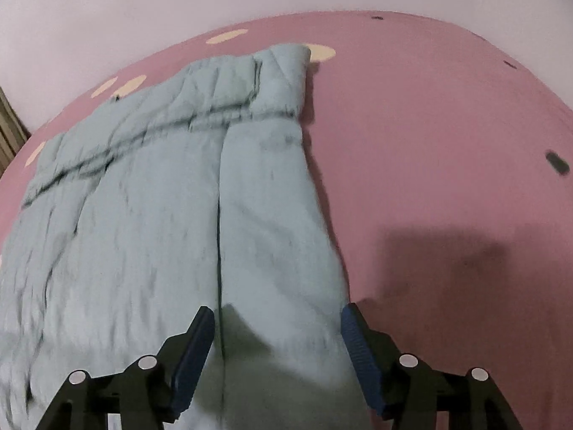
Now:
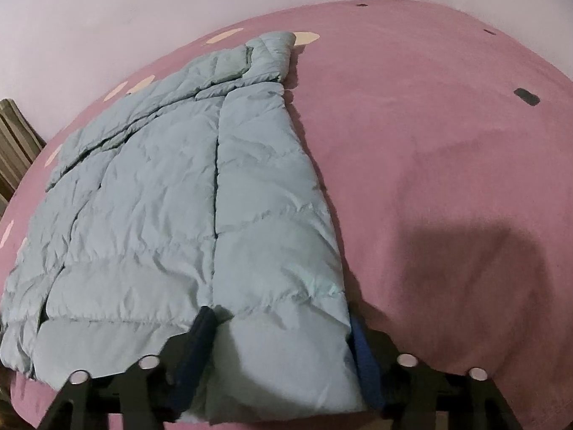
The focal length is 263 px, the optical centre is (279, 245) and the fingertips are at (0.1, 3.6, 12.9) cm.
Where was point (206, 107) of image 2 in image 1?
[204, 144]
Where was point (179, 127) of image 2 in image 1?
[170, 168]
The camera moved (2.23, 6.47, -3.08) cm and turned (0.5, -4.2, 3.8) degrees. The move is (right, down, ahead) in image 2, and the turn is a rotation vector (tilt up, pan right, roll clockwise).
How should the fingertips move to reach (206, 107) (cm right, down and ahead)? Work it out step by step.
Match in image 1: (204, 144)
Lens distortion: too large to triangulate
Depth by eye ≈ 24.1 cm
Right of the camera ≈ -7.7 cm
Down from the camera ≈ -14.4 cm
Offset = (right, down, depth) - fingertips = (-7.7, -14.4, 24.1) - (0.1, 3.6, 12.9) = (-7.8, -18.0, 11.2) cm
Between the fingers? no
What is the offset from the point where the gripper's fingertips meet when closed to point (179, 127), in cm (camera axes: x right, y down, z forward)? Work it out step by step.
Match in image 1: (170, 168)
Lens distortion: too large to triangulate
Depth by eye ≈ 23.5 cm
Right of the camera ≈ -10.2 cm
Down from the camera ≈ -12.0 cm
Offset = (right, down, depth) - fingertips = (-10.2, -12.0, 23.5) - (0.1, 3.6, 12.9) = (-10.3, -15.6, 10.6) cm
Between the fingers? no
